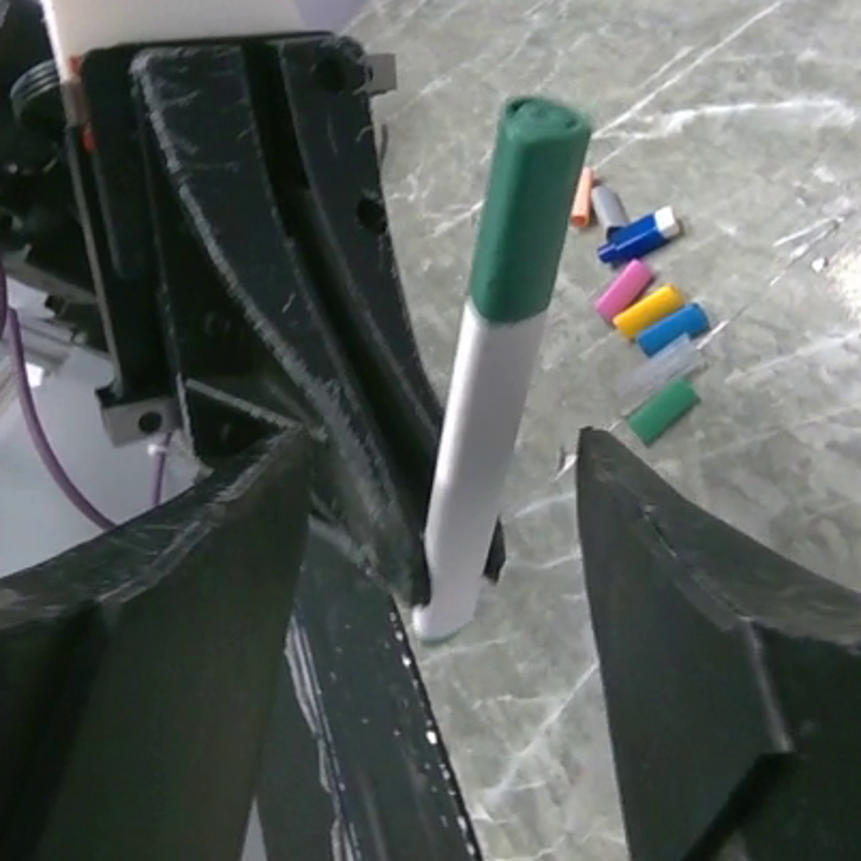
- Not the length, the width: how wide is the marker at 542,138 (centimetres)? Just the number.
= 1.2
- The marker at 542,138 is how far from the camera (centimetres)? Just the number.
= 10.3
